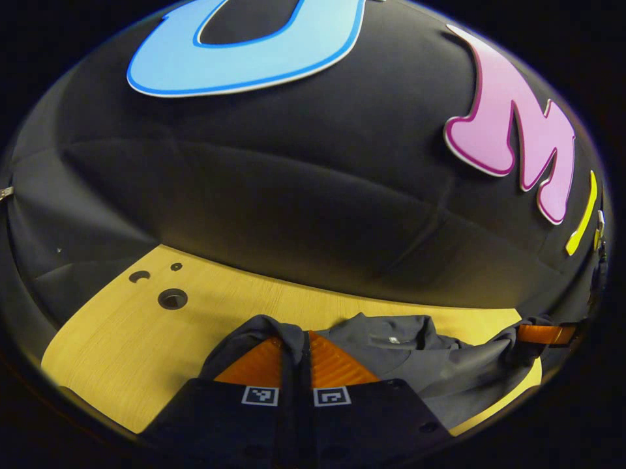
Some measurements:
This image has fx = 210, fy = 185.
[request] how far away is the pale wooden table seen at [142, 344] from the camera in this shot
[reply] 17.9 cm
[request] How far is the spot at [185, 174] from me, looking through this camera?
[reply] 22.2 cm
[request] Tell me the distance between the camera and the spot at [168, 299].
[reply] 27.5 cm
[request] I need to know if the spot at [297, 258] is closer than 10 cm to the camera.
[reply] No
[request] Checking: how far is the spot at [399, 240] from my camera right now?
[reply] 25.2 cm
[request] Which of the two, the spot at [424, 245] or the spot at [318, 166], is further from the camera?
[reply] The spot at [424, 245]
